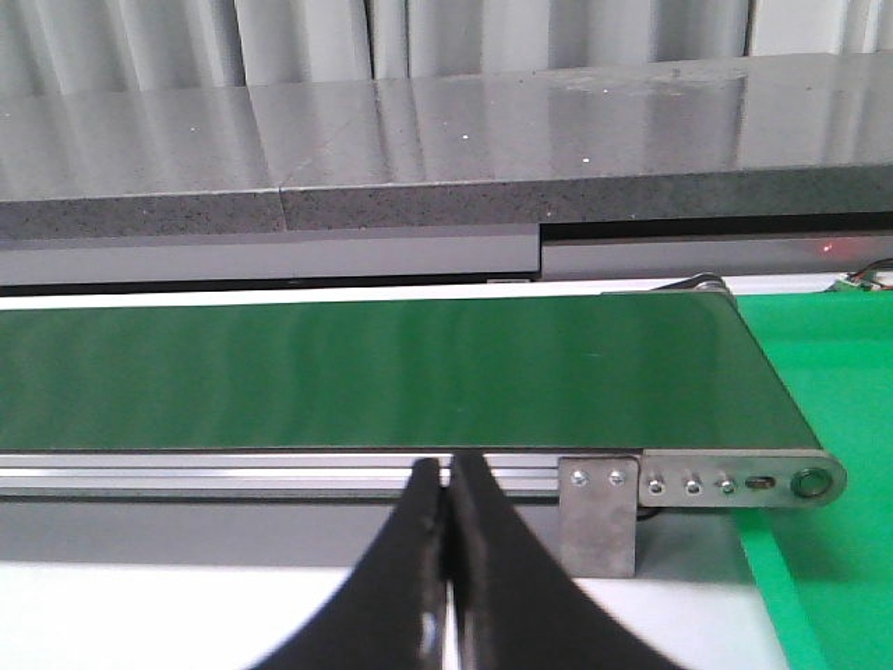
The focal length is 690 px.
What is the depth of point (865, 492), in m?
0.35
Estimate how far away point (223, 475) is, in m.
0.32
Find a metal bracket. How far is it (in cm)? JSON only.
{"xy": [600, 510], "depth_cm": 30.4}
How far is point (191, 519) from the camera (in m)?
0.37
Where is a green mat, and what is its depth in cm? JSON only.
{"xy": [823, 559], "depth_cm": 31.9}
